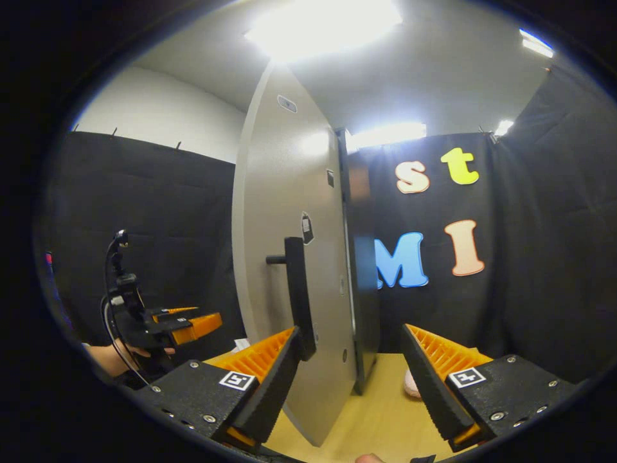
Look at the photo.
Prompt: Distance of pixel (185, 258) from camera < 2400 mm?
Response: yep

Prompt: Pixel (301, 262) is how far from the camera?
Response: approx. 17.6 cm

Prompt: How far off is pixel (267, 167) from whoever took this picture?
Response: approx. 21.1 cm

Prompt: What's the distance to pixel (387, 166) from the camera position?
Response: approx. 112.5 cm

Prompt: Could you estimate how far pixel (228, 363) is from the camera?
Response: approx. 8.6 cm

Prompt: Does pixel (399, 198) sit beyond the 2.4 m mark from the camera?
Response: nope

